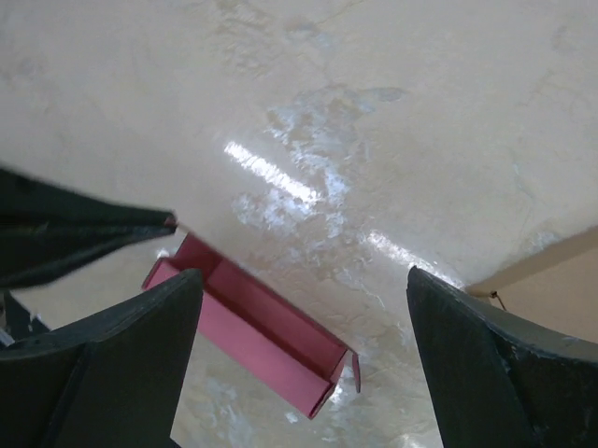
Does the right side of the frame lie nearer to the small brown cardboard box at (548, 288) than the left side does?
[A] no
[B] yes
[B]
To slide the small brown cardboard box at (548, 288) to the nearest side edge of the photo, which way should it move, right or left?
[A] left
[B] right
[B]
